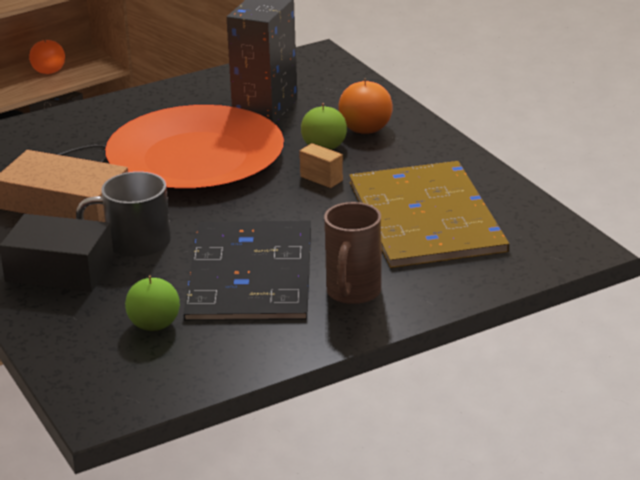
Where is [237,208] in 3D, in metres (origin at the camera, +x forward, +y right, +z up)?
(2.114, -0.113, 0.043)

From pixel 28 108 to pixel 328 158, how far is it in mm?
1428

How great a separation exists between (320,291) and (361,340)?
0.390 ft

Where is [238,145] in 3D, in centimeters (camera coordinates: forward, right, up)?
(226.5, -11.9, 13.8)

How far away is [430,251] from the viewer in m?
1.982

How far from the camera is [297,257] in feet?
6.506

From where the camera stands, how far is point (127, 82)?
3329 millimetres

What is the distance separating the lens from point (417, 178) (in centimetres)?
214.8

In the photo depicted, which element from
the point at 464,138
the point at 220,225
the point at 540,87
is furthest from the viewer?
the point at 540,87

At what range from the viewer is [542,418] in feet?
10.568

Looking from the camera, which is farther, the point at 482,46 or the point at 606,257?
the point at 482,46

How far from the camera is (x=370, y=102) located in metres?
2.248

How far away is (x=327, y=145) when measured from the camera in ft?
7.299

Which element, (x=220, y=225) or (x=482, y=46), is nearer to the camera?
(x=220, y=225)

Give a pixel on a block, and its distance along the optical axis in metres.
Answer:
(321, 165), 2.148 metres

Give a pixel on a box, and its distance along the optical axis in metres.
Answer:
[263,57], 2.270 metres

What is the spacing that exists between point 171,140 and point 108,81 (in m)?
1.173

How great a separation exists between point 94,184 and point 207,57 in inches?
40.63

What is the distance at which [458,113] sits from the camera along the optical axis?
14.568ft
